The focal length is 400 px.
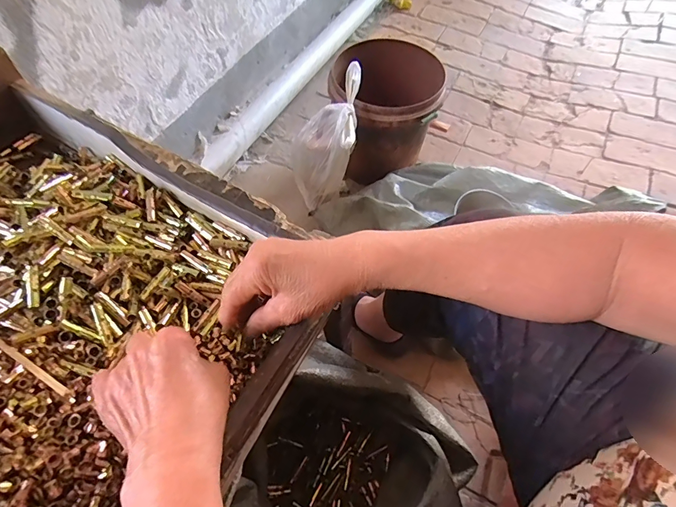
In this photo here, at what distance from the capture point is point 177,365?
275mm

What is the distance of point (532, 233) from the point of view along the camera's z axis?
31.2 centimetres

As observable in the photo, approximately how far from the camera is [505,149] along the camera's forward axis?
1131 mm

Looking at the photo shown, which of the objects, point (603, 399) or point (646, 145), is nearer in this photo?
point (603, 399)

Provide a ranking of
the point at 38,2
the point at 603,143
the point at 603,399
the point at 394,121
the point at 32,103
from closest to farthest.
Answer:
1. the point at 603,399
2. the point at 32,103
3. the point at 38,2
4. the point at 394,121
5. the point at 603,143

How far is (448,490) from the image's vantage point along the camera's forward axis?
0.449 metres

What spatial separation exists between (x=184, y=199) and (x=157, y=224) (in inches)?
1.65

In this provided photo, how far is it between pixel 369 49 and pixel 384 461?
83.2cm

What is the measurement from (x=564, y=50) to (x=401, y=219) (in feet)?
3.535

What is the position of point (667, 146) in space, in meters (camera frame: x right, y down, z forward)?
(0.916, -0.297, 1.102)

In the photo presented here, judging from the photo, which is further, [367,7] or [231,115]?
[367,7]

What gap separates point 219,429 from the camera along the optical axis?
0.267 metres

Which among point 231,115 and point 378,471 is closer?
point 378,471

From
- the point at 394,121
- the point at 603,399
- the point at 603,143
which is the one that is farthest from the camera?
the point at 603,143

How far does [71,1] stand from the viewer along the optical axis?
1.882 feet

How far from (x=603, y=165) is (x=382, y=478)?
3.291ft

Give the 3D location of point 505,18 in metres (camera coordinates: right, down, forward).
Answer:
(0.606, -0.849, 1.432)

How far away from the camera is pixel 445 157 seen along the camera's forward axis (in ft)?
3.683

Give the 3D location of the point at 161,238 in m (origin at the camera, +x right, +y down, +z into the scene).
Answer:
(-0.185, -0.015, 0.417)

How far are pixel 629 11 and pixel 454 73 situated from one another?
796 millimetres

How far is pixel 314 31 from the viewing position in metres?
1.172

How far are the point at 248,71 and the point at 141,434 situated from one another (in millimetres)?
957

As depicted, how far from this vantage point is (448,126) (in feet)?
3.798
